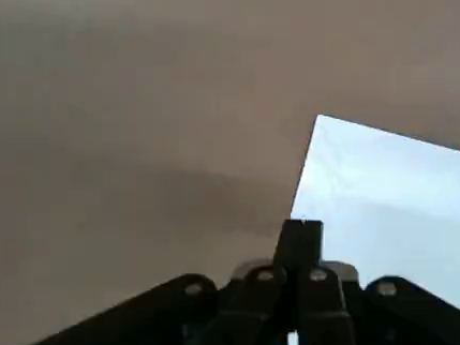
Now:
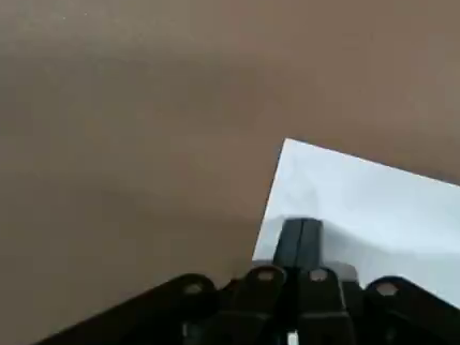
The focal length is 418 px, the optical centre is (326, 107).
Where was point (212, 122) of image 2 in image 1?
[264, 101]
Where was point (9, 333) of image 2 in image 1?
[115, 257]
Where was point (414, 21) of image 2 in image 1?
[415, 25]
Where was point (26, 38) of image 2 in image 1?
[118, 37]
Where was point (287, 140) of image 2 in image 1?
[320, 117]
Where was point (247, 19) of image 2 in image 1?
[289, 23]
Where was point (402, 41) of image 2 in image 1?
[406, 40]
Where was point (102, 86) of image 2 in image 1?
[178, 74]
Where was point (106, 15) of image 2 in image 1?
[180, 19]
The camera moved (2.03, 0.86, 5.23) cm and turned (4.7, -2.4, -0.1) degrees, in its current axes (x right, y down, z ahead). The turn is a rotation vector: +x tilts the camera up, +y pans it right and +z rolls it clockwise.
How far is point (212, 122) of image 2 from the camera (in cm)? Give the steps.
In image 1: (264, 101)
Lens distortion: small
Corrected for the turn = (264, 101) rotated by (-4.7, 2.4, 0.1) degrees = (282, 135)
Parallax in x = 282 - 212 = 70 px
Pixels from centre = 282 - 326 = -44 px
Depth = (focal length * move right - pixels from centre * move ahead) / parallax = (418 * 2.03 - (-44) * 5.23) / 70 = (848.54 - (-230.12)) / 70 = 1078.66 / 70 = 15.4 cm
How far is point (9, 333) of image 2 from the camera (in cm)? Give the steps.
In image 1: (115, 257)
Lens distortion: small
Corrected for the turn = (115, 257) rotated by (-4.7, 2.4, 0.1) degrees = (130, 293)
Parallax in x = 130 - 9 = 121 px
Pixels from centre = 130 - 326 = -196 px
Depth = (focal length * move right - pixels from centre * move ahead) / parallax = (418 * 2.03 - (-196) * 5.23) / 121 = (848.54 - (-1025.08)) / 121 = 1873.62 / 121 = 15.5 cm
